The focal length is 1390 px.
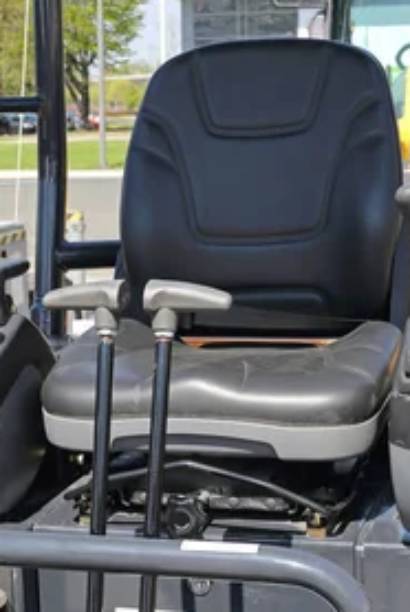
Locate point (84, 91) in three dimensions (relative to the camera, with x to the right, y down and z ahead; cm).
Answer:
(-365, -651, 4254)

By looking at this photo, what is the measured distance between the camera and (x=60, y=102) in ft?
12.1

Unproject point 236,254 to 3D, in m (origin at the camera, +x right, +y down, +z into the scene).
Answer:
(0.07, -0.12, 3.19)

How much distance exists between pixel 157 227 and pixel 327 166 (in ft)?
1.37

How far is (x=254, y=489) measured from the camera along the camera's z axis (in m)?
2.64

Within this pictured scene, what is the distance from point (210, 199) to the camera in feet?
10.6

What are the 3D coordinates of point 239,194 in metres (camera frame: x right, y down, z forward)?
(0.08, -0.25, 3.20)

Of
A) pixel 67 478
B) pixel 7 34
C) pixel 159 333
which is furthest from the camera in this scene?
pixel 7 34

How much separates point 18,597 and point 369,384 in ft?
2.64

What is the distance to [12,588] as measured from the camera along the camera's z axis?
271cm

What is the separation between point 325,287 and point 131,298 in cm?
46

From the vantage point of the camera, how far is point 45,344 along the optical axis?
3.00m

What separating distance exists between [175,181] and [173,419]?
851 millimetres

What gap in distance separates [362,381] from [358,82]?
87 cm

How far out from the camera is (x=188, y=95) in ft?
10.8

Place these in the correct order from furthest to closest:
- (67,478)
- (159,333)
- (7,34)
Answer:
(7,34), (67,478), (159,333)

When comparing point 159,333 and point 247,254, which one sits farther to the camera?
point 247,254

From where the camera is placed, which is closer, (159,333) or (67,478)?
(159,333)

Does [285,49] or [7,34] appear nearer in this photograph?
[285,49]

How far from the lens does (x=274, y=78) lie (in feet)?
10.6

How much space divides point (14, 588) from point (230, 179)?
1074 mm

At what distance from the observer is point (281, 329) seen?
3.13 m

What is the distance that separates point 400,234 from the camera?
3.12 meters
